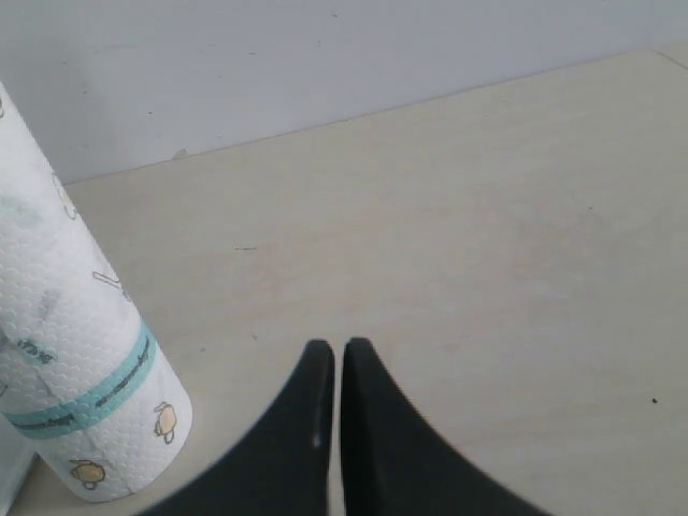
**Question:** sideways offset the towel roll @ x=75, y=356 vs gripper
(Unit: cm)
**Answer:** 12.8cm to the left

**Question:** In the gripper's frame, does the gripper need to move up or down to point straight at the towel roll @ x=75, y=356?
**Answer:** down

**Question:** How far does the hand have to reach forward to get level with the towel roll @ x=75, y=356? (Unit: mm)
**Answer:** 123mm

